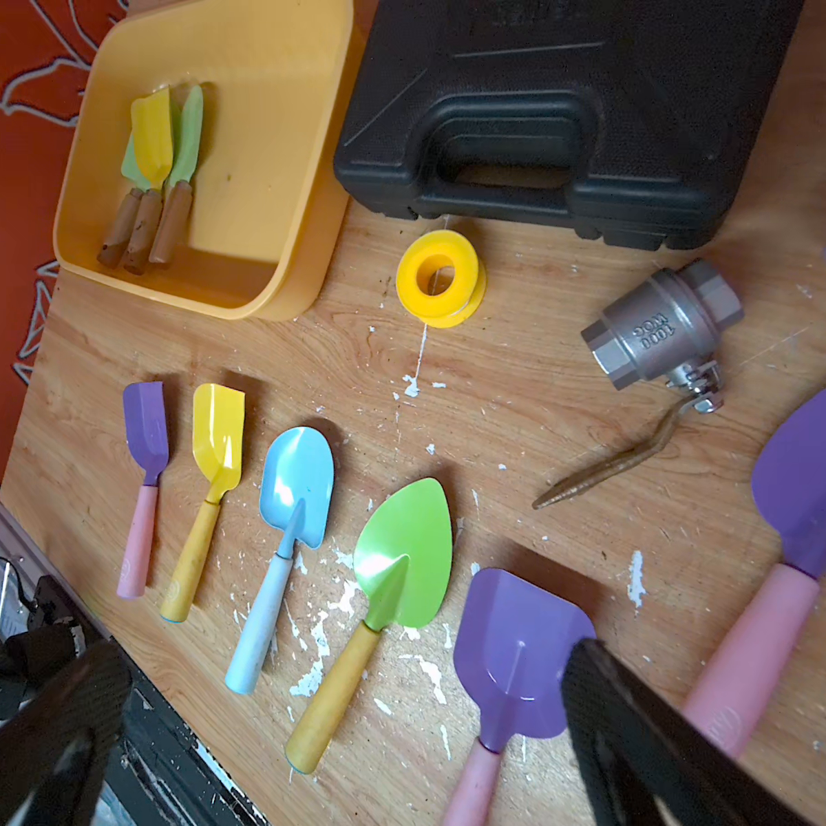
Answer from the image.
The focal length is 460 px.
Sweeping your eyes right to left across the picture, which one do you see second, the purple blade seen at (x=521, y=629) or the pink handle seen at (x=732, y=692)?
Answer: the purple blade
Swiping the pink handle away from the gripper: right or left, from the camera's view?
Answer: right
If a level laser beam moves upward across the image from its bottom, which of the pink handle or the yellow shovel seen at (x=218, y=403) does it cross first?
Answer: the pink handle
Which is nearer to bumping into the bottom border of the picture: the purple blade or the yellow shovel?
Answer: the purple blade
In a mirrored copy of the camera image, which side of the yellow shovel would the purple blade appear on: right or left?
Answer: left
Would a person facing the camera need to reach to their left to get the yellow shovel?
Answer: no
